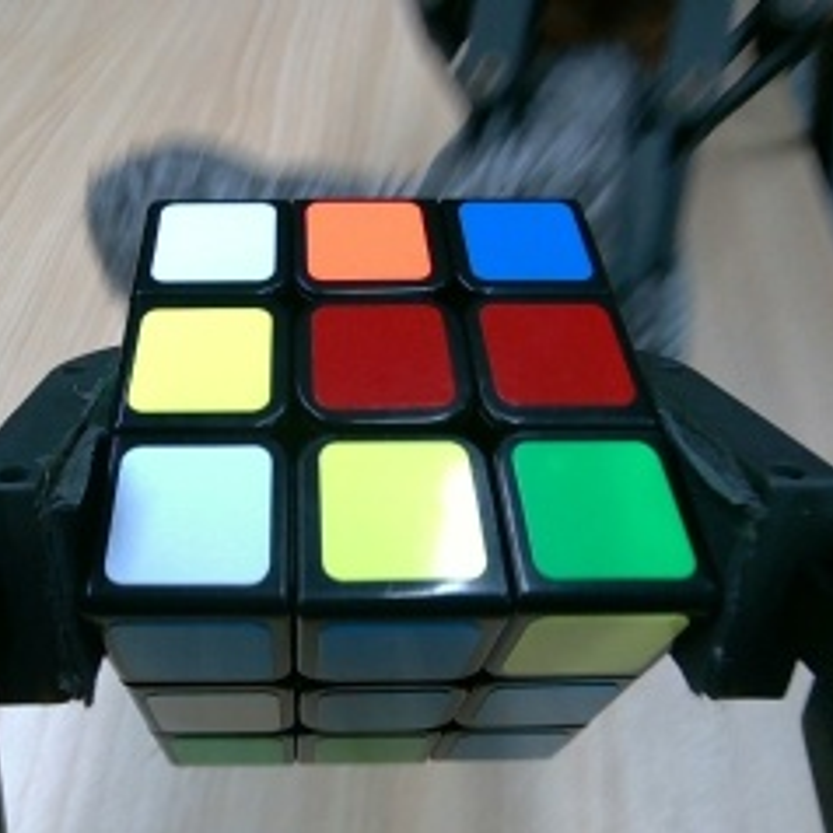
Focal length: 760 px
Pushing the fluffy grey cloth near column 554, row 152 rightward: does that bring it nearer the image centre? no
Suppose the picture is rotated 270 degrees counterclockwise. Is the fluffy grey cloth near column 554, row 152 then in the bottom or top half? bottom
